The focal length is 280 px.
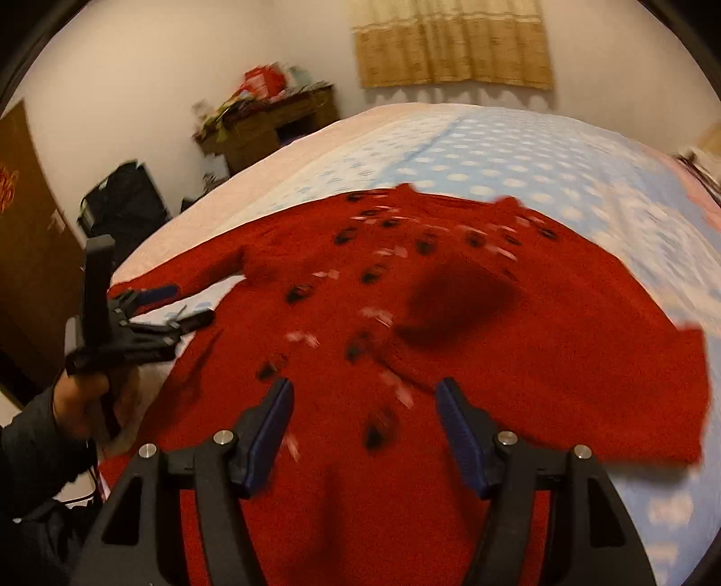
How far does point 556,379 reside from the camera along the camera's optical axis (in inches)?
5.77

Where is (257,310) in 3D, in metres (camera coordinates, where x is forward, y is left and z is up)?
(0.263, 0.107, 0.000)

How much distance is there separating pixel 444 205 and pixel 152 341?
1.157 ft

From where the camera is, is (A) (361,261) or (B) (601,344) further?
(A) (361,261)

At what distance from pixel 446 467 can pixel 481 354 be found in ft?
0.260

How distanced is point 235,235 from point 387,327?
1.054ft

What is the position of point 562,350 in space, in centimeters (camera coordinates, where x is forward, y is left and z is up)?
(15.4, -13.6, -2.7)

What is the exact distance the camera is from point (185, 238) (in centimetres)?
48.5

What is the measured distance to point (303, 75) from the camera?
1.935 m

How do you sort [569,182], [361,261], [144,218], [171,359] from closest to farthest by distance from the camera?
[171,359]
[361,261]
[569,182]
[144,218]

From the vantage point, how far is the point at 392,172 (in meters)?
0.457

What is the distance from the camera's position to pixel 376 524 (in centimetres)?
12.1

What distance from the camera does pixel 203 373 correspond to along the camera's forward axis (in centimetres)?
23.1

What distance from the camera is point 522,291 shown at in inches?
7.63

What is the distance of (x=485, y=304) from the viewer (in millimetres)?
194

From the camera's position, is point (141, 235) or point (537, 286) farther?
point (141, 235)

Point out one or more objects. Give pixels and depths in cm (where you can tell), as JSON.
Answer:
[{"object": "sweater", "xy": [361, 496], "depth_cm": 13.5}, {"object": "black bag", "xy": [126, 199]}, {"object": "cluttered wooden desk", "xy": [271, 122], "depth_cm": 166.0}]

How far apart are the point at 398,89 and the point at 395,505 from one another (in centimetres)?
262.4
